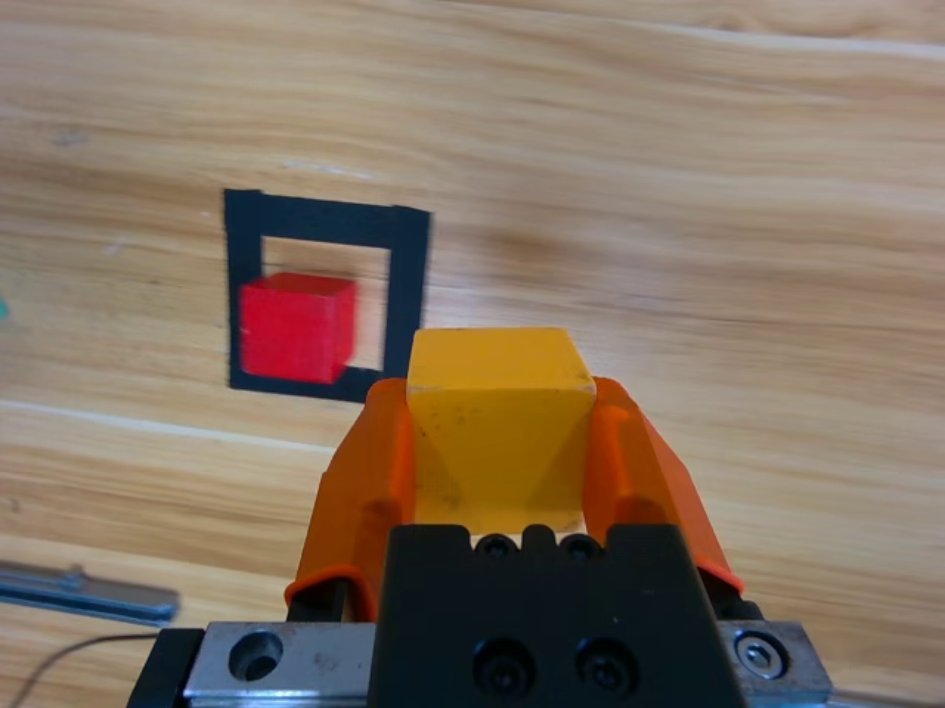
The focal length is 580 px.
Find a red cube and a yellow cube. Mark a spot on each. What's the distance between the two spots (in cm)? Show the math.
Red cube: pixel (297, 335), depth ≈ 25.3 cm
Yellow cube: pixel (499, 398), depth ≈ 12.7 cm
Gap across the image ≈ 8.5 cm
Depth gap = 25.3 − 12.7 = 12.6 cm
Total distance = √(gap across the image² + depth gap²) = √(8.5² + 12.6²) = 15.2 cm
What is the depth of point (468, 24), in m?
0.245
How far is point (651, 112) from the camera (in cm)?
24.9
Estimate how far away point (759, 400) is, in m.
0.285
